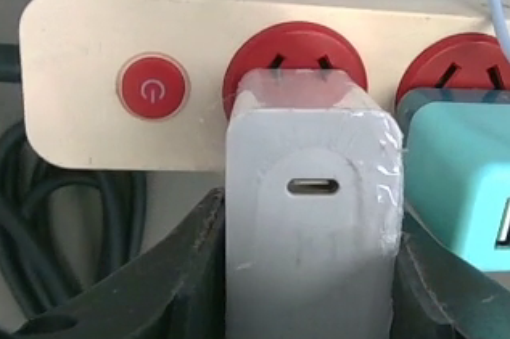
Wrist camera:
Input: Which way should the camera pan to bring the beige power strip seen at (x=174, y=29) to the middle of the frame: right or left?
Output: left
Input: To centre the round switch seen at (x=153, y=81), which direction would be productive to pan, left or right?
Output: left
